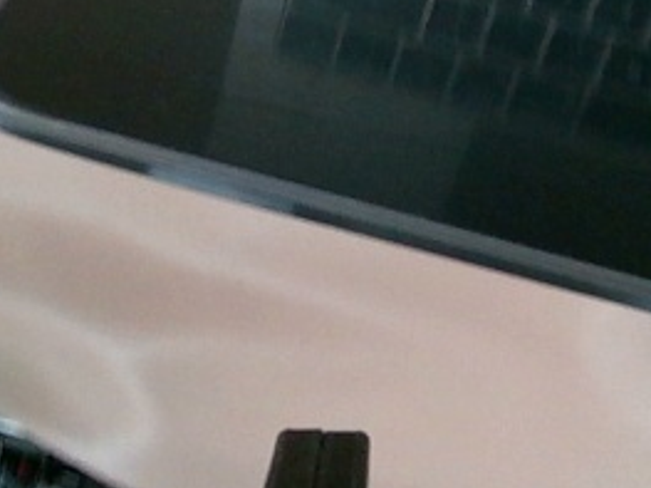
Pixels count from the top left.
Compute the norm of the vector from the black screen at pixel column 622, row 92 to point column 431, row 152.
4.3 centimetres
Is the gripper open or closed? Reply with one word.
Closed
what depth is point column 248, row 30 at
15.2 centimetres
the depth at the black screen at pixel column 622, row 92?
16.6 centimetres
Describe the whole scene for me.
A dark, glossy panel that looks like a screen fills the upper part of the view, with a faint pattern like rows of keys showing on it. Below it is a pale pinkish surface with soft streaks of light. Two dark gripper fingers show at the bottom edge, and part of something dark and cluttered is in the lower left corner.
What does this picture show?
It shows a blurry close view of a dark, shiny, screen-like panel with a grey edge on a pale pink surface, with dark gripper fingers at the bottom.
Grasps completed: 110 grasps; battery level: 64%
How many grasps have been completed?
110 grasps have been completed.
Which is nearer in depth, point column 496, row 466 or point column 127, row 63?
point column 127, row 63
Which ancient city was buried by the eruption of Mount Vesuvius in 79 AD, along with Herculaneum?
Pompeii was buried along with Herculaneum.
